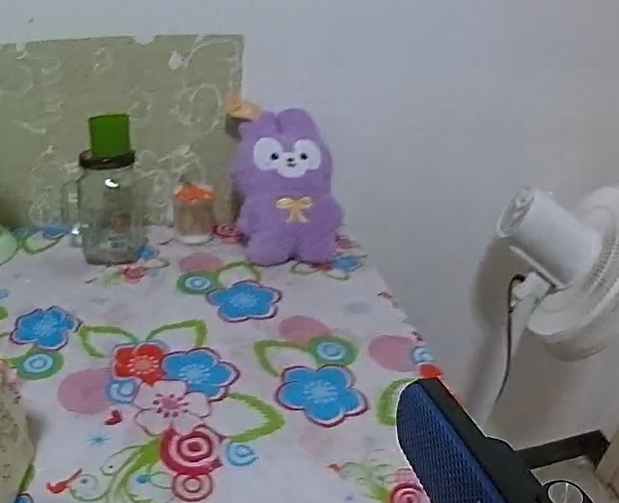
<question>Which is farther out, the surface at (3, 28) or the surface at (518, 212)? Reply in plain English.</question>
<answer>Of the surface at (3, 28) and the surface at (518, 212), the more remote from the camera is the surface at (518, 212).</answer>
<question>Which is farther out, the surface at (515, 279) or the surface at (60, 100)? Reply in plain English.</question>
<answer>Of the surface at (515, 279) and the surface at (60, 100), the more remote from the camera is the surface at (515, 279).</answer>
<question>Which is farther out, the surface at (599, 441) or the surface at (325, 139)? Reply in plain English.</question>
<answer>Of the surface at (599, 441) and the surface at (325, 139), the more remote from the camera is the surface at (599, 441).</answer>
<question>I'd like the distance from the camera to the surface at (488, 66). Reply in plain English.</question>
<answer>Measured from the camera, the surface at (488, 66) is 31.1 inches away.</answer>
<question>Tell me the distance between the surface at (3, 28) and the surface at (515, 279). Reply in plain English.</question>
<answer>The vector from the surface at (3, 28) to the surface at (515, 279) has a length of 33.2 inches.</answer>
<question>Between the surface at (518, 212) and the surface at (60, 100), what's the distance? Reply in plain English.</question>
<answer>The distance separating the surface at (518, 212) and the surface at (60, 100) is roughly 27.1 inches.</answer>
